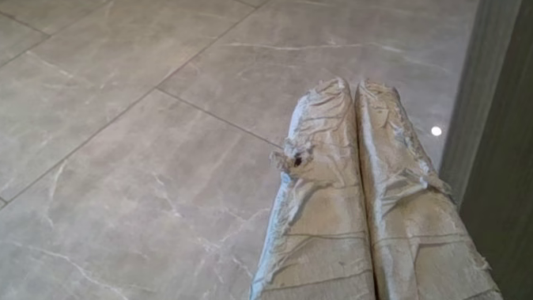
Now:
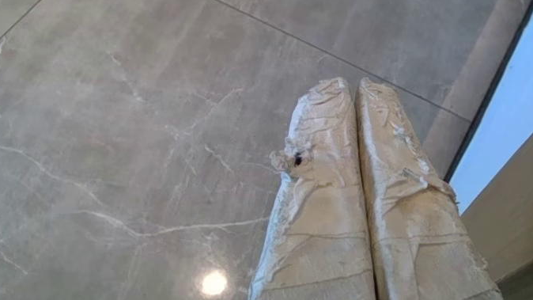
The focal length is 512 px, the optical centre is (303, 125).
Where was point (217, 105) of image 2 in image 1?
[247, 222]
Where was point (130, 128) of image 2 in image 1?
[167, 240]
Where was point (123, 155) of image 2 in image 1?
[158, 264]
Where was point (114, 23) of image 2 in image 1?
[161, 150]
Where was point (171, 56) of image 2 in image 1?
[208, 179]
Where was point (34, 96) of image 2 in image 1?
[85, 209]
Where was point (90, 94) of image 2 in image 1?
[134, 209]
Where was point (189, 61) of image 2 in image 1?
[224, 183]
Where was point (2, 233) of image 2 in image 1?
out of view
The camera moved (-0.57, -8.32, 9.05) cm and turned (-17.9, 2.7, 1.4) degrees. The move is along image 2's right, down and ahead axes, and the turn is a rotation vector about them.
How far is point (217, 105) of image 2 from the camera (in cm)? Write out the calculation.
Same point in image 1: (247, 222)
Lens distortion: small
Without the rotation = (247, 222) rotated by (17.9, -2.7, -1.4) degrees = (223, 62)
Parallax in y = 62 - 105 = -43 px
Pixels from centre = 62 - 125 = -63 px
Depth = (focal length × move down - pixels from centre × move ahead) / parallax = (512 × (-8.32) - (-63) × 9.05) / (-43) = (-4259.84 - (-570.15)) / (-43) = -3689.69 / (-43) = 85.8 cm
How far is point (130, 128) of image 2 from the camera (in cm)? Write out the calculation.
Same point in image 1: (167, 240)
Lens distortion: small
Without the rotation = (167, 240) rotated by (17.9, -2.7, -1.4) degrees = (145, 82)
Parallax in y = 82 - 128 = -46 px
Pixels from centre = 82 - 125 = -43 px
Depth = (focal length × move down - pixels from centre × move ahead) / parallax = (512 × (-8.32) - (-43) × 9.05) / (-46) = (-4259.84 - (-389.15)) / (-46) = -3870.69 / (-46) = 84.1 cm
